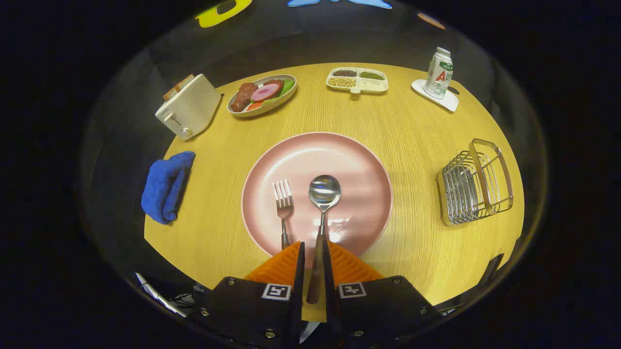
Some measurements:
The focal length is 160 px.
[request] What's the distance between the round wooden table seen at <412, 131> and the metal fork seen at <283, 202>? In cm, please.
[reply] Approx. 27.0 cm
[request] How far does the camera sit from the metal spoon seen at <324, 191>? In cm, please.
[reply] Approx. 21.5 cm
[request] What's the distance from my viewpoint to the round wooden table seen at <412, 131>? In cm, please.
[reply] Approx. 24.2 cm
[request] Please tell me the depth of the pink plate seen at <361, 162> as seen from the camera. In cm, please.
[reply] Approx. 22.4 cm
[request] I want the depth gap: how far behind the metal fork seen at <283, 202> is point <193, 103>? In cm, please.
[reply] Approx. 6.5 cm
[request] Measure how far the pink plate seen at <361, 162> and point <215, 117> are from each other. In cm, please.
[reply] Approx. 45.5 cm
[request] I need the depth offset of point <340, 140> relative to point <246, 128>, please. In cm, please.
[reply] Approx. -8.7 cm
